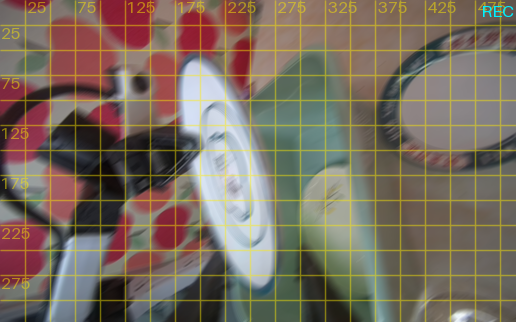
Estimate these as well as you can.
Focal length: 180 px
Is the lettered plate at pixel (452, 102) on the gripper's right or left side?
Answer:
right
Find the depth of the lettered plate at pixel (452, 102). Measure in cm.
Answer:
26.0 cm
